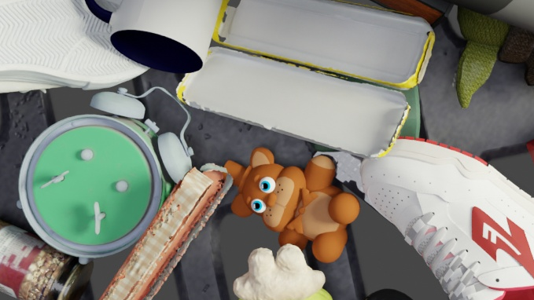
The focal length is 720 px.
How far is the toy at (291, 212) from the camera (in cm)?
64.1
